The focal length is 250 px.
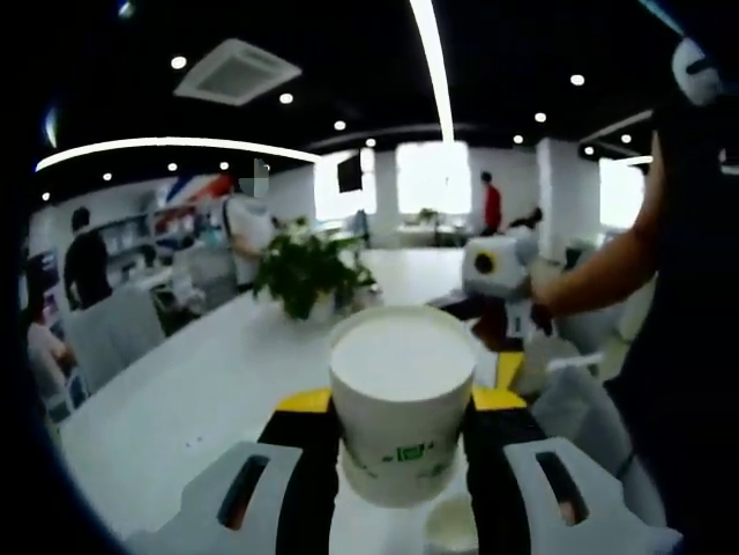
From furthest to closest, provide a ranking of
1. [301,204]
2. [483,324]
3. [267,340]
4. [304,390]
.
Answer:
1. [301,204]
2. [267,340]
3. [304,390]
4. [483,324]

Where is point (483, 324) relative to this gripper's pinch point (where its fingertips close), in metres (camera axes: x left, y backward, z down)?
(-0.112, -0.159, -0.002)

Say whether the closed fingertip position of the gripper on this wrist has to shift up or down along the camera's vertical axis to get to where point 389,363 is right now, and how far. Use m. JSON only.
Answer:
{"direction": "up", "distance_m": 0.024}

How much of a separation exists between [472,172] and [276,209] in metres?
5.016

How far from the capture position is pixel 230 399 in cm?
44.6

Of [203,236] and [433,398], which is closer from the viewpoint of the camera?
[433,398]

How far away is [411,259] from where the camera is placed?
5.424ft

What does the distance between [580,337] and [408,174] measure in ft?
16.296

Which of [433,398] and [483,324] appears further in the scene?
[483,324]

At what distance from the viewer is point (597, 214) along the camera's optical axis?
3.531m

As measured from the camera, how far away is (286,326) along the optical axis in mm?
810

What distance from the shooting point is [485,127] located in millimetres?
3735

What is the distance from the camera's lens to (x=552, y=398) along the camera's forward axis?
0.327 meters

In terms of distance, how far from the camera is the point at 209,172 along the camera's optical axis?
396.9cm

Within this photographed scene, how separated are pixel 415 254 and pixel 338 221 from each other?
4446mm

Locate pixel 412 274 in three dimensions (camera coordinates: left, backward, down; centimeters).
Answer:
(-10.4, -132.7, -5.3)

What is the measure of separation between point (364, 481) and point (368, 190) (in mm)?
5812

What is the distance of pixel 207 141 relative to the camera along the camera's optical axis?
2.436 m

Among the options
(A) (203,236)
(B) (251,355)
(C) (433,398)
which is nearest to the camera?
(C) (433,398)

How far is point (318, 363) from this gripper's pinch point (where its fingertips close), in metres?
0.546

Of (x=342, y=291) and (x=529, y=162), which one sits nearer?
(x=342, y=291)

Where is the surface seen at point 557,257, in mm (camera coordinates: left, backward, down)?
(-3237, -4081, -538)

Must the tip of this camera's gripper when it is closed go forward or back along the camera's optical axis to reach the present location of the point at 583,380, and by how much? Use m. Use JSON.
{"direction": "forward", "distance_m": 0.157}

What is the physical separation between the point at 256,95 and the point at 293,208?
4363mm

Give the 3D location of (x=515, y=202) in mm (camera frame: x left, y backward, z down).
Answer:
(-2596, -4583, -1731)

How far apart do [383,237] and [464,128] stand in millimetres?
2935

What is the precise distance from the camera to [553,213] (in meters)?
3.881
